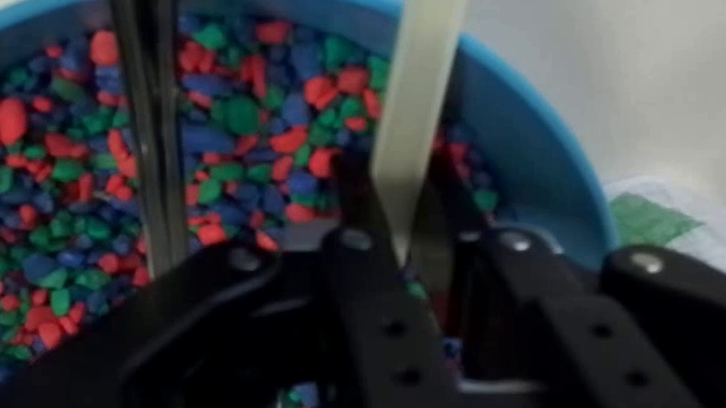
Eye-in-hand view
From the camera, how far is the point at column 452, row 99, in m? Estimated at 0.164 metres.
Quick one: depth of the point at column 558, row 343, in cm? The camera is 10.8 centimetres from the point at column 558, row 343.
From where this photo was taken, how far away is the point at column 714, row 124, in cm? I'd estimate 24.3 centimetres.
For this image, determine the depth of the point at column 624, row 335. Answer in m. 0.106 metres from the camera.
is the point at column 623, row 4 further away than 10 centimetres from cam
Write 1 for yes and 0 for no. 1
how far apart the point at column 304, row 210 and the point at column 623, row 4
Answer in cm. Best guess: 11.9 centimetres.
